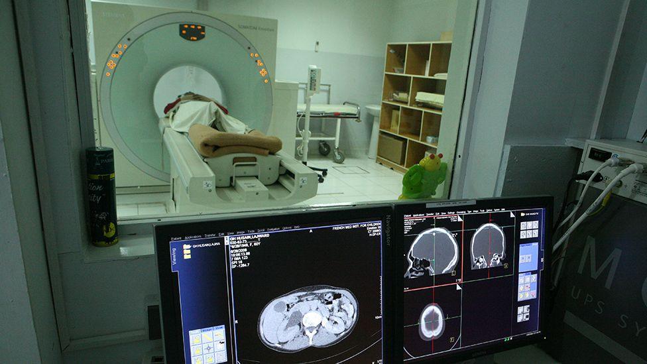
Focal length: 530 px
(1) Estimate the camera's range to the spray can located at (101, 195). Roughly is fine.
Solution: 1.2 metres.
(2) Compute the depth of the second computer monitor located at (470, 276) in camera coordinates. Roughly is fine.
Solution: 1.1 metres.
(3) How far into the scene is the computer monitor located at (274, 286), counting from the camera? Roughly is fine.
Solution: 1.0 metres.
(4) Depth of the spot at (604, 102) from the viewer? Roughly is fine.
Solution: 1.4 metres.
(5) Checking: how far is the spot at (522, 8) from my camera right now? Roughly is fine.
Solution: 1.3 metres.
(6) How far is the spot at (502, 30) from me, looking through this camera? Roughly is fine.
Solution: 1.4 metres.
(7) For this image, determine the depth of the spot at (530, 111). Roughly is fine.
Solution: 1.4 metres.
